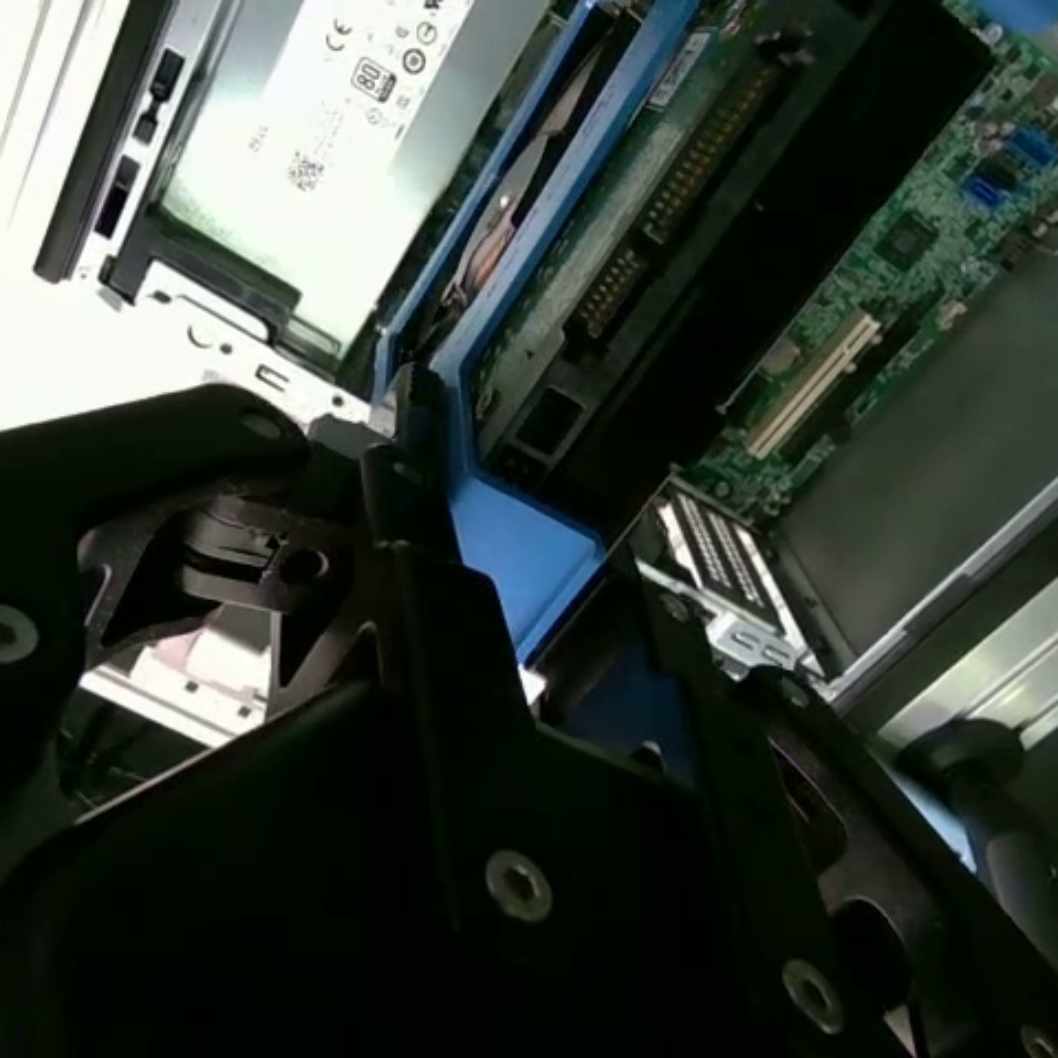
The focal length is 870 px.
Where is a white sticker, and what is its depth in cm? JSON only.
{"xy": [353, 76], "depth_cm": 25.8}
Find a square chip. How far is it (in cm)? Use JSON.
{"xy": [911, 236], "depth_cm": 40.4}
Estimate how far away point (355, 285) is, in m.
0.29
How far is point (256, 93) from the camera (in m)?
0.26
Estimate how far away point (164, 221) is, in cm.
27.8
